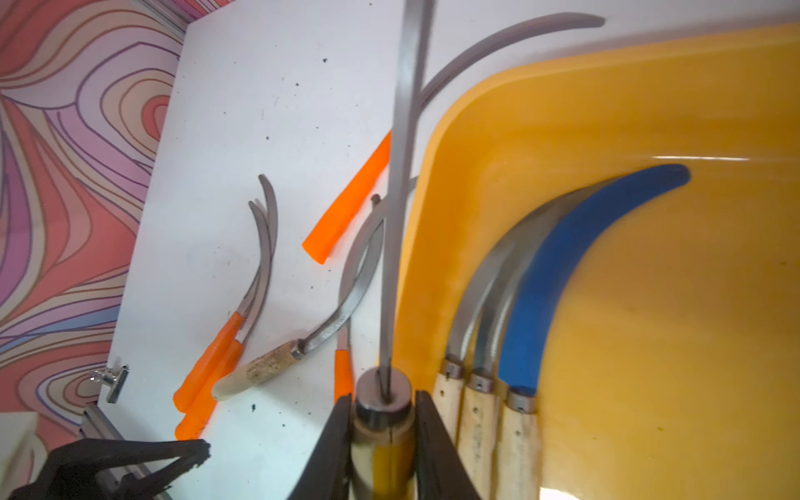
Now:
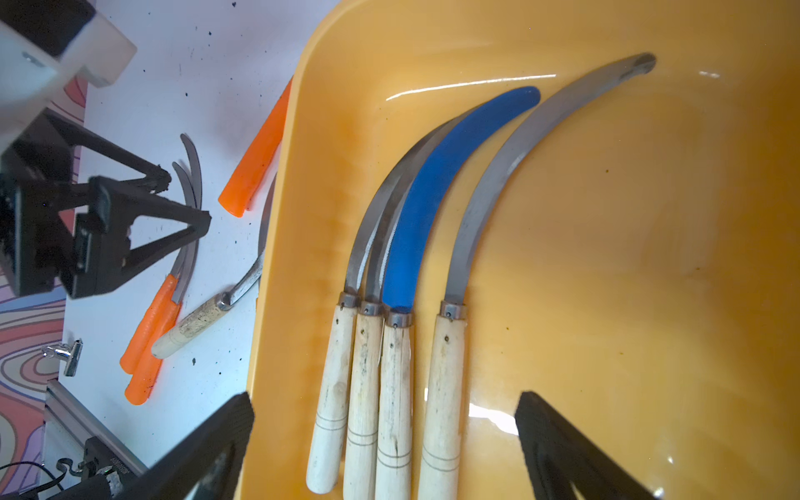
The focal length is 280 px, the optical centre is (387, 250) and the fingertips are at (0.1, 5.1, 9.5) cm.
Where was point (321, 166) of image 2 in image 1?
[440, 230]
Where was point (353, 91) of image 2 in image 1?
[471, 157]
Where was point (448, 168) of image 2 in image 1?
[582, 240]
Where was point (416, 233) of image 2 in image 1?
[542, 308]
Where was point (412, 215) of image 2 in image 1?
[539, 288]
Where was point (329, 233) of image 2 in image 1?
[436, 295]
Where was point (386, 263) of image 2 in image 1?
[501, 334]
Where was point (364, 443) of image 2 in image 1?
out of view
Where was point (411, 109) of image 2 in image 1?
[524, 177]
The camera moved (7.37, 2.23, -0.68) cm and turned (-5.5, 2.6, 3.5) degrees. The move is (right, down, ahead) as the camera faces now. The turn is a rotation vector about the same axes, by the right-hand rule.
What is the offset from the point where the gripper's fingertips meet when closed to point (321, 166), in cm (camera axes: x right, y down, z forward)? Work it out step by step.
Same point in image 1: (440, 230)
Lens distortion: small
With the camera's turn undone = (440, 230) rotated by (5.5, -2.6, -3.5) degrees = (425, 200)
Shift in x = 425 - 321 = 104 px
Pixels from centre = 425 - 387 = 38 px
Depth = (focal length · move right - pixels from centre · move ahead) / shift = (280 · 7.37 - 38 · (-0.68)) / 104 = (2063.6 - (-25.84)) / 104 = 2089.44 / 104 = 20.1 cm
Right of the camera ≈ -4.8 cm
Down from the camera ≈ -5.6 cm
Offset = (right, down, depth) - fingertips = (-4.8, -5.6, 20.1) - (0.1, 5.1, 9.5) = (-4.9, -10.7, 10.6) cm
If I closed now, would that point be between the fingertips? no
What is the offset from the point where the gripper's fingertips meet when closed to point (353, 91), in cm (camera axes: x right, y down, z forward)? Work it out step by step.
Same point in image 1: (471, 157)
Lens distortion: small
With the camera's turn undone = (471, 157) rotated by (5.5, -2.6, -3.5) degrees = (453, 123)
Shift in x = 453 - 353 = 100 px
Pixels from centre = 453 - 387 = 66 px
Depth = (focal length · move right - pixels from centre · move ahead) / shift = (280 · 7.37 - 66 · (-0.68)) / 100 = (2063.6 - (-44.88)) / 100 = 2108.48 / 100 = 21.1 cm
Right of the camera ≈ -2.6 cm
Down from the camera ≈ -11.2 cm
Offset = (right, down, depth) - fingertips = (-2.6, -11.2, 21.1) - (0.1, 5.1, 9.5) = (-2.7, -16.3, 11.6) cm
If I closed now, would that point be between the fingertips? no
